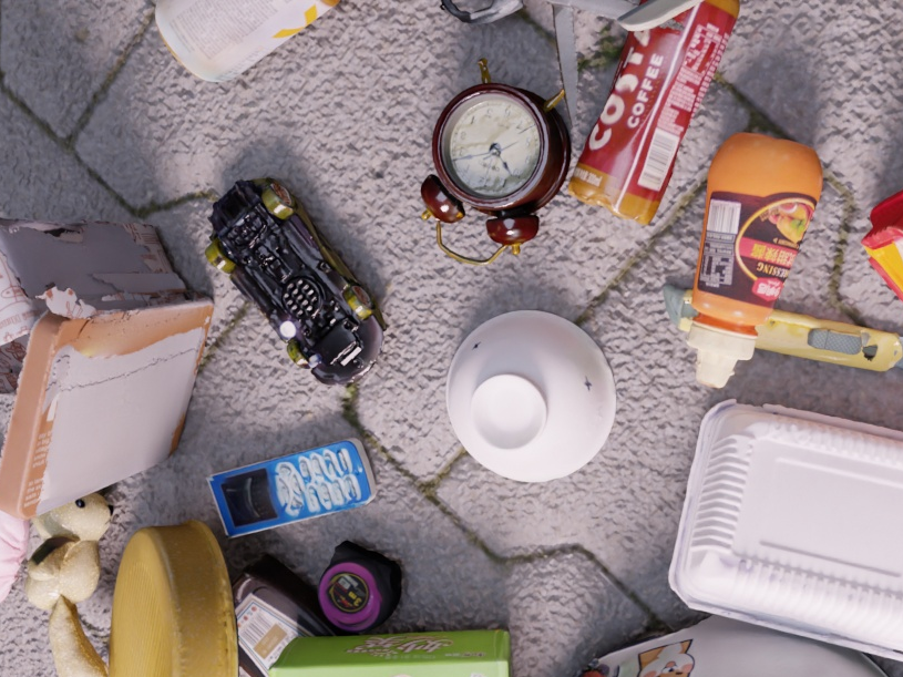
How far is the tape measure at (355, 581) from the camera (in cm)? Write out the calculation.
Edges: (378, 552), (340, 630)
True size ≈ 6.2 cm
Size in pixels = √((378 - 340)² + (630 - 552)²) = 87 px
Focal length ≈ 1020 px
Distance = focal length · true size / size in pixels = 1020 · 6.2 / 87 = 72.7 cm
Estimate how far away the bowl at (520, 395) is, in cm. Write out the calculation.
Edges: (531, 310), (531, 482)
True size ≈ 11.2 cm
Size in pixels = 482 - 310 = 172 px
Distance = focal length · true size / size in pixels = 1020 · 11.2 / 172 = 66.4 cm
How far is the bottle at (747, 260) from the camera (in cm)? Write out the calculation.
Edges: (779, 137), (698, 382)
True size ≈ 15.4 cm
Size in pixels = √((779 - 698)² + (382 - 137)²) = 258 px
Distance = focal length · true size / size in pixels = 1020 · 15.4 / 258 = 60.9 cm
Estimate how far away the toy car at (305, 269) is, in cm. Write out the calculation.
Edges: (223, 195), (370, 368)
True size ≈ 15.5 cm
Size in pixels = √((370 - 223)² + (368 - 195)²) = 227 px
Distance = focal length · true size / size in pixels = 1020 · 15.5 / 227 = 69.6 cm
